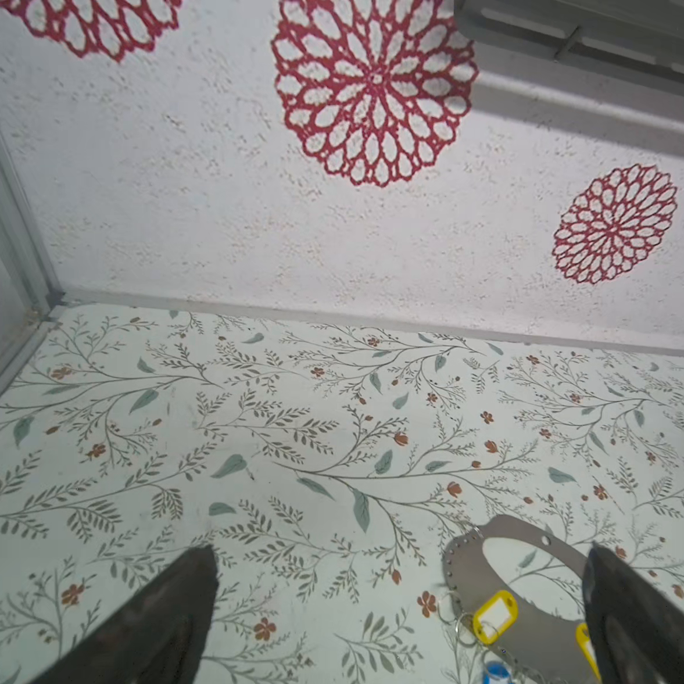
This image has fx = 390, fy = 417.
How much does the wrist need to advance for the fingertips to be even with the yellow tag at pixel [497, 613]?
0.137 m in the pointing direction.
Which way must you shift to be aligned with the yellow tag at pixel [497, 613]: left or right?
Right, that's it.
